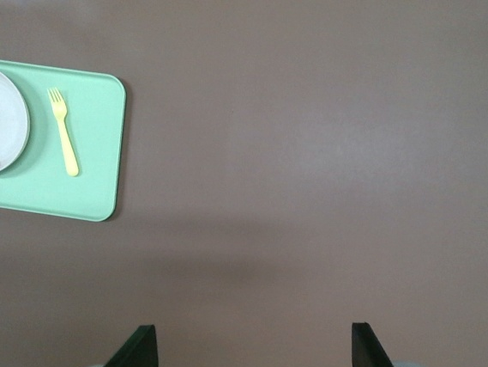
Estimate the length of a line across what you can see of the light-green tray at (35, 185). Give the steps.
Physical size: about 26.8 cm
Edges: (50, 214), (64, 68)
Apparent size = sqrt((64 - 50)^2 + (214 - 68)^2) = 147 px
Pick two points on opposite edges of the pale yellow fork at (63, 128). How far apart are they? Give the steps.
Physical size: about 16.4 cm
Edges: (54, 87), (75, 175)
Apparent size = sqrt((75 - 54)^2 + (175 - 87)^2) = 90 px
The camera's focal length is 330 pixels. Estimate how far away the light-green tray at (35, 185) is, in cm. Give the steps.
Distance from the camera = focal length * physical size / apparent size = 330 * 26.8 / 147 = 60.2 cm
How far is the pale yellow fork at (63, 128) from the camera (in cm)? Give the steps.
Distance from the camera = focal length * physical size / apparent size = 330 * 16.4 / 90 = 60.1 cm
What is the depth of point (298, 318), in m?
0.614
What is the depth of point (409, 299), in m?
0.600
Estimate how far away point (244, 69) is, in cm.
58.4
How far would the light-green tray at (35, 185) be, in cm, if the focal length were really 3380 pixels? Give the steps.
Distance from the camera = focal length * physical size / apparent size = 3380 * 26.8 / 147 = 616.2 cm
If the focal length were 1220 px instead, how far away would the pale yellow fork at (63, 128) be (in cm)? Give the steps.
Distance from the camera = focal length * physical size / apparent size = 1220 * 16.4 / 90 = 222.3 cm
